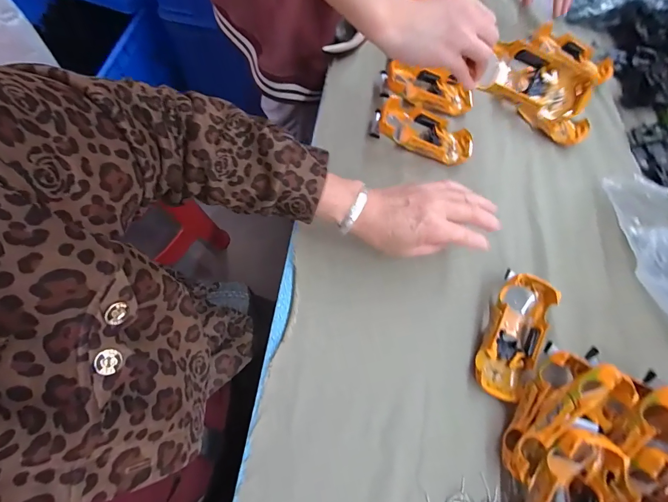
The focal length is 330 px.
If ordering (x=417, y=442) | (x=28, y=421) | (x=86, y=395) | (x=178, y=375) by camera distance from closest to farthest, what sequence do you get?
(x=28, y=421) → (x=86, y=395) → (x=178, y=375) → (x=417, y=442)

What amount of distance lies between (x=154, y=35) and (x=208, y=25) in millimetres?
181

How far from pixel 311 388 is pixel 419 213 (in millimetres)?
203

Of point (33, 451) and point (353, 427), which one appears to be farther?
point (353, 427)

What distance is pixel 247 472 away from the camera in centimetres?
31.0

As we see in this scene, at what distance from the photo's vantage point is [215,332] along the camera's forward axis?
0.378 m

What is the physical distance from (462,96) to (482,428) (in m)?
0.440

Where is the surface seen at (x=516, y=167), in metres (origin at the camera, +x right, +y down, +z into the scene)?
(0.251, -0.114, 0.459)

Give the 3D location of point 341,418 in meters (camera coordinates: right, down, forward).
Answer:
(0.008, 0.166, 0.331)

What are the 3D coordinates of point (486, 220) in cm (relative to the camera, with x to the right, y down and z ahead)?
(15.1, -3.1, 33.1)

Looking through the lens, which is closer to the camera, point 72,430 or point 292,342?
point 72,430

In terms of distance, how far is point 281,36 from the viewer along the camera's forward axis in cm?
45.3

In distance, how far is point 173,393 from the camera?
0.239 metres

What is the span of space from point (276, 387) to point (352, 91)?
0.442 metres

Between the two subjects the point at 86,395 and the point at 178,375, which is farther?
the point at 178,375

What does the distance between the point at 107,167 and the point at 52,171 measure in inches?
1.49

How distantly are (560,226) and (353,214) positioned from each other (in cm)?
31.2

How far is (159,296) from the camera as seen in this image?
0.797ft

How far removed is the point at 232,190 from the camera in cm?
31.6

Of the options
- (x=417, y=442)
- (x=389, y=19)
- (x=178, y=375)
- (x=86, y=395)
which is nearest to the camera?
(x=86, y=395)

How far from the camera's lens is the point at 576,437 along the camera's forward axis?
0.926ft

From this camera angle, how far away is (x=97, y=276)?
186 mm

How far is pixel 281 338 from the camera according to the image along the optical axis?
34.6 centimetres
